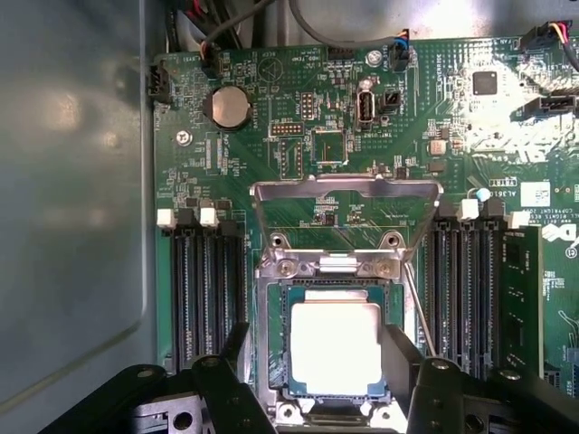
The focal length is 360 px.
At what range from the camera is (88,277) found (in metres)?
0.135

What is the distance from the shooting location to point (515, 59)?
6.62 inches

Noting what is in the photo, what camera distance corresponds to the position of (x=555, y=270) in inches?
6.60

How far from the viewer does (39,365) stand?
0.110 metres

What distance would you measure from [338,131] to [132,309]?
131 mm

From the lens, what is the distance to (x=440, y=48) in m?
0.171

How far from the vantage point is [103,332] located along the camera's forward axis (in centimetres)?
14.4

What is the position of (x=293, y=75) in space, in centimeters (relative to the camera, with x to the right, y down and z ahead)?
(0.2, -7.3, 17.7)

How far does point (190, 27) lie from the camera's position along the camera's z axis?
0.655ft

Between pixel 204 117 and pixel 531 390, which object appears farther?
pixel 204 117

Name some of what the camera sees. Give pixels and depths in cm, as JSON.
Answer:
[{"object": "socket", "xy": [340, 291], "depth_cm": 17.0}, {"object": "motherboard", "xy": [271, 89], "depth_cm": 17.8}]

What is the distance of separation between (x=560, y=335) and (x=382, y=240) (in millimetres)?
96

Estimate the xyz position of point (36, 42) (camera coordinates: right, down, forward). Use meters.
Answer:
(-0.079, -0.056, 0.110)

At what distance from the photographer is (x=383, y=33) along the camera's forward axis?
18.6cm

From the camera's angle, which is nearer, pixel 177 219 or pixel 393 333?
pixel 393 333

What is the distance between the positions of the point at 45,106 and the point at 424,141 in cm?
15.5

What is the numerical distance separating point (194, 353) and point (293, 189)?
0.367 feet
